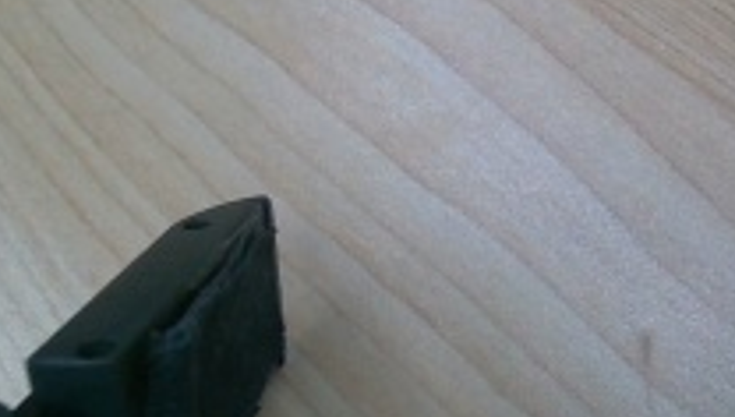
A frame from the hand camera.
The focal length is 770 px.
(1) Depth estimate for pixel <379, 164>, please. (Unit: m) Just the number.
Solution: 0.118
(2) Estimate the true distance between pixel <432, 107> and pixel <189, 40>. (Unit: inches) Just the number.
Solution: 1.7
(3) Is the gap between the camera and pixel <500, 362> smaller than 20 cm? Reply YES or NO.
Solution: YES.
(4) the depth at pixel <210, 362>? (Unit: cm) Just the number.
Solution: 7.3
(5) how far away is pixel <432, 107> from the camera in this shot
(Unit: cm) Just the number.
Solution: 12.1
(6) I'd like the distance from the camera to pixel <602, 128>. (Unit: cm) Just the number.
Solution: 11.5
